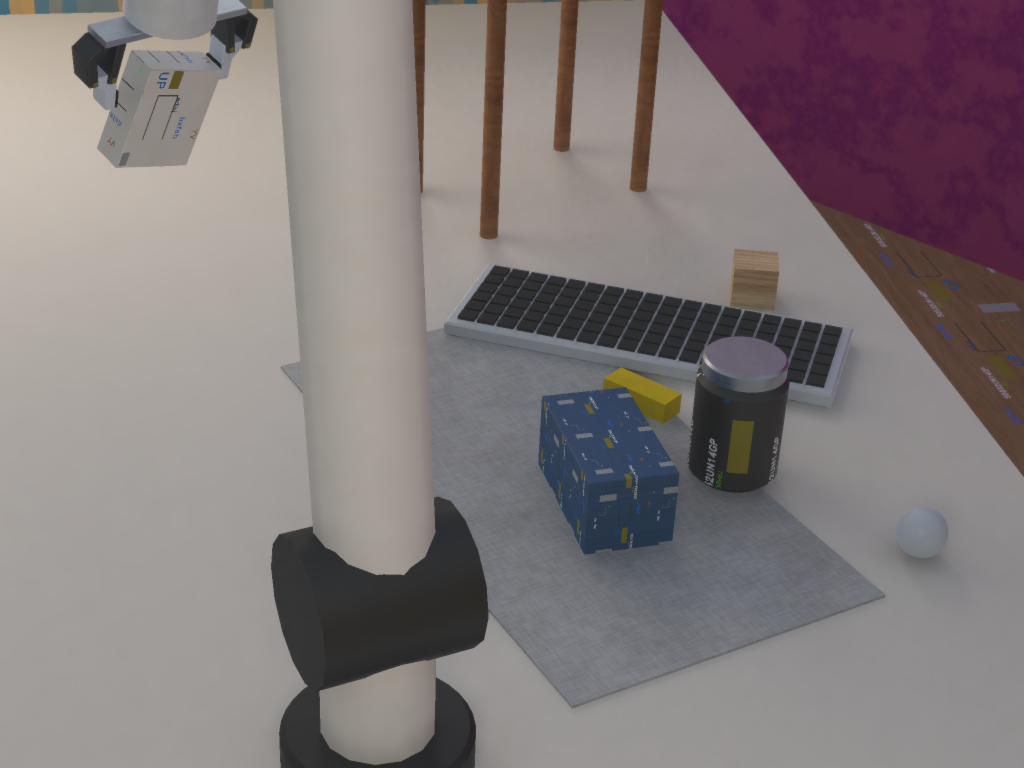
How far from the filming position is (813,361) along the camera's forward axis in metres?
1.56

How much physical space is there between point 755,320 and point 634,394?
18.4cm

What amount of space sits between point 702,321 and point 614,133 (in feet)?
1.60

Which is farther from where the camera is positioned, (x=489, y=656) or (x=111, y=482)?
(x=111, y=482)

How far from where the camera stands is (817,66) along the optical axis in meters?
3.99

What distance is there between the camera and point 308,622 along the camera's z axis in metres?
1.02

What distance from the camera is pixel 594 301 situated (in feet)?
5.39

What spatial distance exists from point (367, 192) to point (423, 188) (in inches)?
38.54

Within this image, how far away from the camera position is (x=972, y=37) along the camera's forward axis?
3.69 m

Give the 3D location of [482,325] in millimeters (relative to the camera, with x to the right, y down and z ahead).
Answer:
(-27, -54, 1599)

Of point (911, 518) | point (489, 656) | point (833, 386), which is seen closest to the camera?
point (489, 656)

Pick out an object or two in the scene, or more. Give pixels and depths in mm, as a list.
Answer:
- ball (922, 532): 1320 mm

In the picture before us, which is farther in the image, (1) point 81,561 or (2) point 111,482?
(2) point 111,482

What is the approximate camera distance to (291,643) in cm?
106.1

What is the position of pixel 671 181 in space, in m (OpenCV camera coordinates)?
(0.176, -0.224, 1.931)

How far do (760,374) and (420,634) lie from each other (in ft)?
1.45

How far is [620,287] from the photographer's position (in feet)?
5.49

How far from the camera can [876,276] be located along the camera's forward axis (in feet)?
12.50
